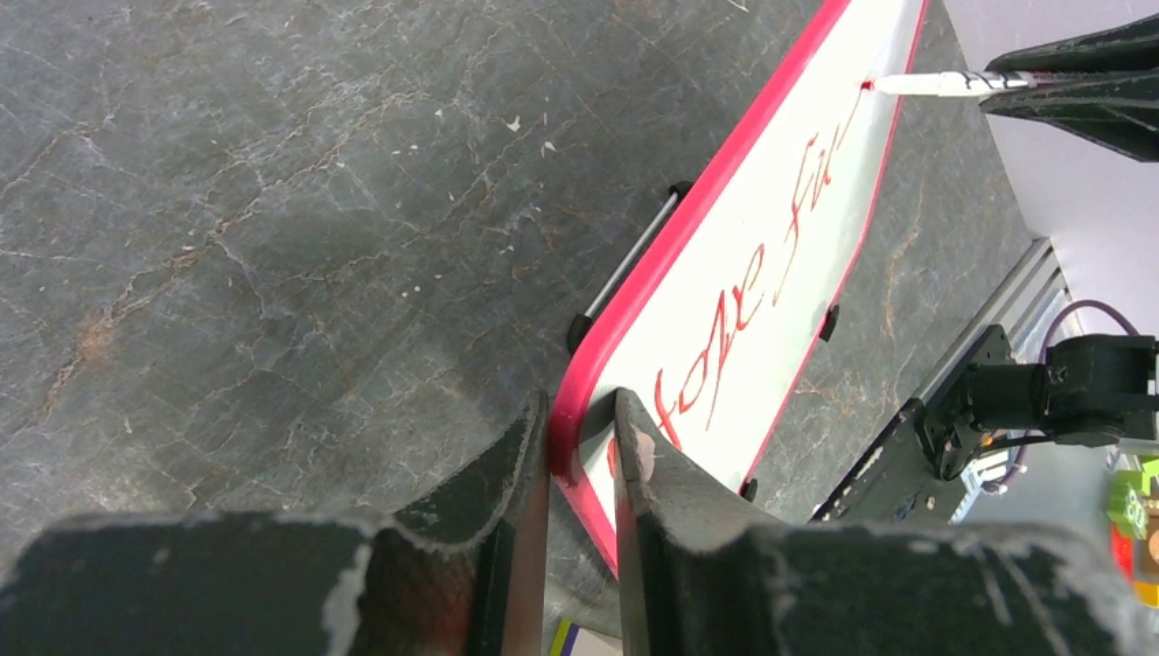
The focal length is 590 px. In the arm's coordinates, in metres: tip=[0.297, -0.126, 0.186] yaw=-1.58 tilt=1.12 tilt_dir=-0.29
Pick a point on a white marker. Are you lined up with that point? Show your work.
White marker: pixel (956, 82)
Going straight down, the gripper lands at: (410, 416)
Offset right in the image ≈ 0.179 m
Offset up in the image ≈ 0.139 m
Image right, in the arm's axes = (cos(yaw), sin(yaw)) = (cos(-1.58), sin(-1.58)) = (-0.009, -1.000)
Image up, in the arm's axes = (-sin(yaw), cos(yaw)) = (1.000, -0.009)
Move = offset right * image right + offset up * image up = 0.179 * (-0.009, -1.000) + 0.139 * (1.000, -0.009) = (0.137, -0.180) m
Target = tip + move = (0.297, -0.126) + (0.137, -0.180) = (0.434, -0.306) m
Distance to move = sqrt(0.137^2 + (-0.180)^2) = 0.226 m
Lined up (within 0.02 m)? 0.226 >= 0.02, so no
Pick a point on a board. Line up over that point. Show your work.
Board: pixel (701, 335)
Going straight down, the gripper lands at: (410, 416)
Offset right in the image ≈ 0.050 m
Offset up in the image ≈ 0.022 m
Image right, in the arm's axes = (cos(yaw), sin(yaw)) = (cos(-1.58), sin(-1.58)) = (-0.009, -1.000)
Image up, in the arm's axes = (-sin(yaw), cos(yaw)) = (1.000, -0.009)
Move = offset right * image right + offset up * image up = 0.050 * (-0.009, -1.000) + 0.022 * (1.000, -0.009) = (0.022, -0.050) m
Target = tip + move = (0.297, -0.126) + (0.022, -0.050) = (0.319, -0.176) m
Distance to move = sqrt(0.022^2 + (-0.050)^2) = 0.055 m
Already lined up (within 0.02 m)? 0.055 >= 0.02, so no
